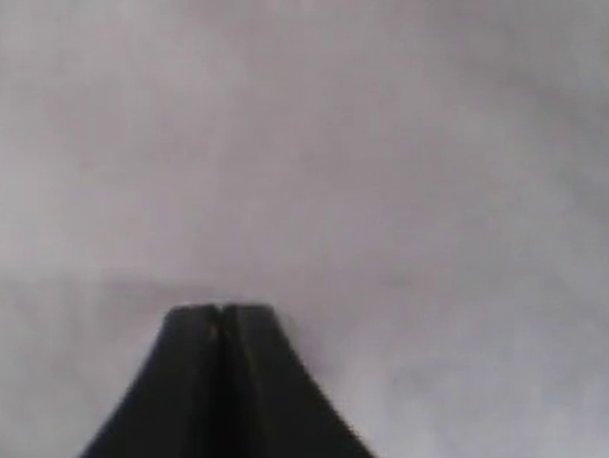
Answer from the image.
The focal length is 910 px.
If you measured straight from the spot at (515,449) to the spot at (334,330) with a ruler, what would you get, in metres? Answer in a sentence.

The vector from the spot at (515,449) to the spot at (334,330) has a length of 0.03 metres.

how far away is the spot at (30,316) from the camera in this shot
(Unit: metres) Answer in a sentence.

The depth at the spot at (30,316) is 0.14 metres.

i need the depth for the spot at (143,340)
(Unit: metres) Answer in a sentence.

The spot at (143,340) has a depth from the camera of 0.14 metres.

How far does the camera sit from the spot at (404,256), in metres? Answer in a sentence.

Along the camera's viewing axis, the spot at (404,256) is 0.13 metres out.

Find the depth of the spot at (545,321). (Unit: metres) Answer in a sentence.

Looking through the camera, the spot at (545,321) is about 0.14 metres away.

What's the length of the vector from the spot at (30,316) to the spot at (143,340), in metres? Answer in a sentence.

A string stretched from the spot at (30,316) to the spot at (143,340) would measure 0.02 metres.

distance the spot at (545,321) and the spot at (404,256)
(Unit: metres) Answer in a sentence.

The spot at (545,321) and the spot at (404,256) are 0.02 metres apart.

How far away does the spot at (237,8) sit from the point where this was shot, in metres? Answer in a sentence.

The spot at (237,8) appears at a camera distance of 0.13 metres.

